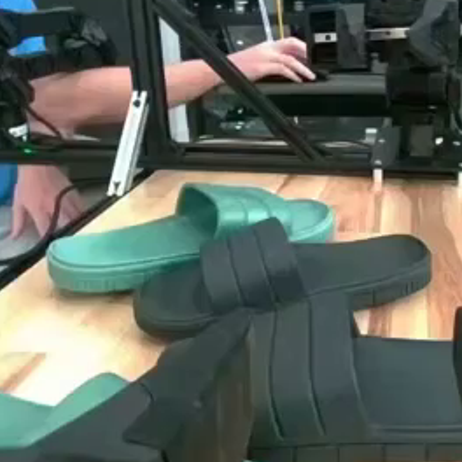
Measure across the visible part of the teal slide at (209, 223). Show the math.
Real size ≈ 25.7 cm
Edge pixels: (49, 264), (309, 199)
Size in pixels = √((309 - 49)² + (264 - 199)²) = 268 px
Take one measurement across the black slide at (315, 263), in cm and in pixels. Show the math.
Real size ≈ 23.7 cm
Edge pixels: (136, 293), (425, 246)
Size in pixels = √((425 - 136)² + (293 - 246)²) = 293 px
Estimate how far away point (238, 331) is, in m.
0.093
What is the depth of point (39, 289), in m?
0.486
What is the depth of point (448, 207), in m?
0.651
